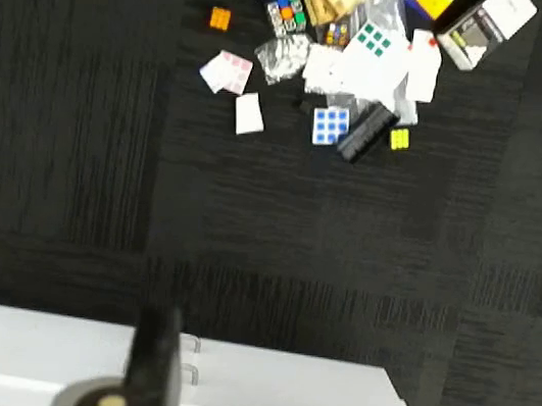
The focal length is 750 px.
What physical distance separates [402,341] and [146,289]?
0.55 meters

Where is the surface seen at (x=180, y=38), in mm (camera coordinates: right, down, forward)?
(-172, -308, 1432)

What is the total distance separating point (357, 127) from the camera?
58.41 inches

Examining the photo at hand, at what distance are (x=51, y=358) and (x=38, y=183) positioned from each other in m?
0.42

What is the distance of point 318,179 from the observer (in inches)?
59.20

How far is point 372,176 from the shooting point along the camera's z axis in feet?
4.96

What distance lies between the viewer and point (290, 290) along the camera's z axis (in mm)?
1536

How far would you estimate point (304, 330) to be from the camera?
1.55m

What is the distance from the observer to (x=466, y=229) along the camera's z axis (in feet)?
5.08

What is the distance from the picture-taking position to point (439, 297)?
1567 mm

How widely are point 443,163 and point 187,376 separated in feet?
2.24

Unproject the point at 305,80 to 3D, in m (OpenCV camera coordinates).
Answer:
(0.064, -0.232, 1.449)

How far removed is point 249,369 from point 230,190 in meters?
0.38

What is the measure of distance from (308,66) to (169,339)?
1.33 m

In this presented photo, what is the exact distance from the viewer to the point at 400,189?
1.52m

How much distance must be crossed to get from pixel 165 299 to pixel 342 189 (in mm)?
422

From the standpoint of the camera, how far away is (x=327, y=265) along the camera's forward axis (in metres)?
1.53

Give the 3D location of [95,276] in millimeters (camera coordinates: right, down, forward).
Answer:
(-356, 150, 1494)
